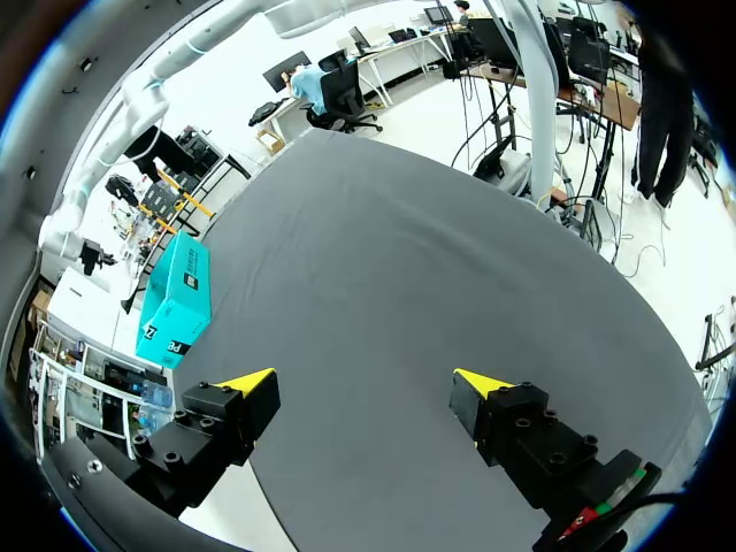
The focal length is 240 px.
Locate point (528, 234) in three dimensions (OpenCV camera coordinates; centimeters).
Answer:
(24.9, -7.3, 30.6)

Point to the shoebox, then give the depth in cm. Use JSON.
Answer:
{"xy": [175, 300], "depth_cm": 48.2}

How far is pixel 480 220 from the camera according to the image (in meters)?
0.356

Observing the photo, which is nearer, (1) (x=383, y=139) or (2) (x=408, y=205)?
(2) (x=408, y=205)

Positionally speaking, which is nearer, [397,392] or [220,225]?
[397,392]

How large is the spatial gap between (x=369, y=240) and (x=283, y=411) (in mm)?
339

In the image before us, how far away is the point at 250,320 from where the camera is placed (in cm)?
49.5

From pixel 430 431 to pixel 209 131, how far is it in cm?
341.0

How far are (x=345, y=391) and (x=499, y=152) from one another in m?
1.040

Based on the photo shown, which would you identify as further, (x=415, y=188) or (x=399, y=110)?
(x=399, y=110)

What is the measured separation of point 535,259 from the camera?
28.5cm

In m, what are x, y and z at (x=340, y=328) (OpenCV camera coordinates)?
(-0.039, 0.074, 0.380)

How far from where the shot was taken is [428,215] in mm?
407

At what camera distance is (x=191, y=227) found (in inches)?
111.30

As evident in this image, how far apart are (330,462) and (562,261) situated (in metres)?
0.442

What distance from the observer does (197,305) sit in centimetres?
56.0

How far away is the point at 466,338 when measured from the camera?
0.287 meters

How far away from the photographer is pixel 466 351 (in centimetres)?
28.0
